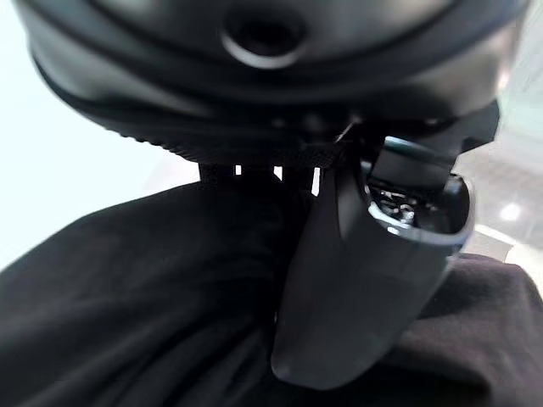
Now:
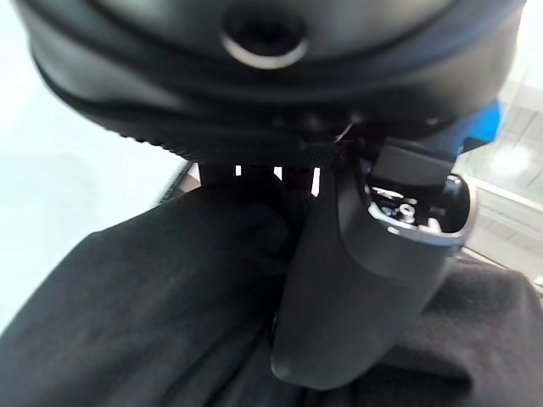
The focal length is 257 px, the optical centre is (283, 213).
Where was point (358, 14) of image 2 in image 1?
on the gripper
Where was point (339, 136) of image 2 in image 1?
on the gripper
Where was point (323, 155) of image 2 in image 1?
on the gripper
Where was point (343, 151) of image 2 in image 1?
on the gripper
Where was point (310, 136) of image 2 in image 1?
on the gripper
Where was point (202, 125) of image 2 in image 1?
on the gripper
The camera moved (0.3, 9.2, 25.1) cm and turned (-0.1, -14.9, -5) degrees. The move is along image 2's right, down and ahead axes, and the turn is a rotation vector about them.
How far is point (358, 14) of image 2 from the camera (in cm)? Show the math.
Match in image 1: it moves with the camera, so can't triangulate
Depth ≈ 4.0 cm
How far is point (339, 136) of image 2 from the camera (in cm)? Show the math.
Match in image 1: it moves with the camera, so can't triangulate
Depth ≈ 6.8 cm
